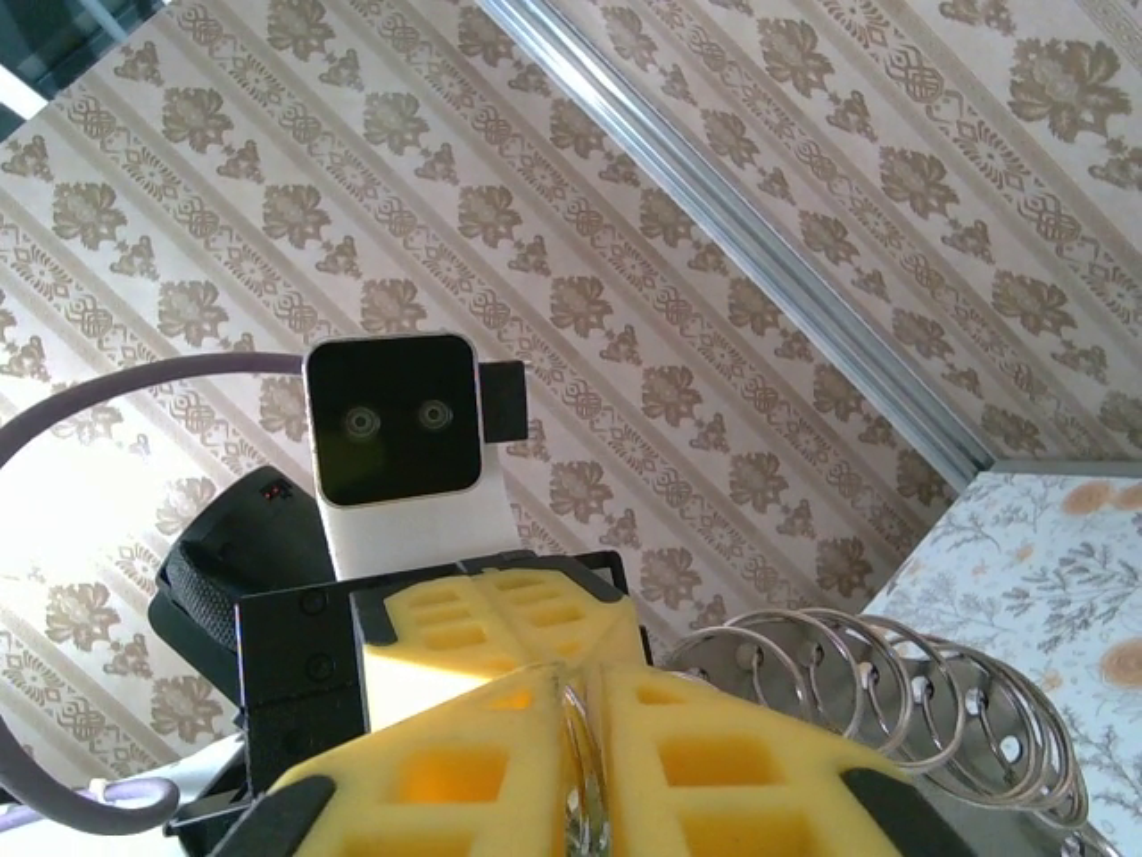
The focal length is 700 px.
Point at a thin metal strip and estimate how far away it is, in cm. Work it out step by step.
Position in the image: (537, 25)
Edges: (721, 246), (757, 211)
Apparent span = sqrt((757 - 721)^2 + (246 - 211)^2) = 50 px
Actual span: about 5.1 cm
Depth = focal length * actual span / apparent span = 700 * 5.1 / 50 = 71.4 cm
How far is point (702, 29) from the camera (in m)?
0.58
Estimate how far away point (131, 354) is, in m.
0.68
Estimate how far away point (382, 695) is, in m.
0.11
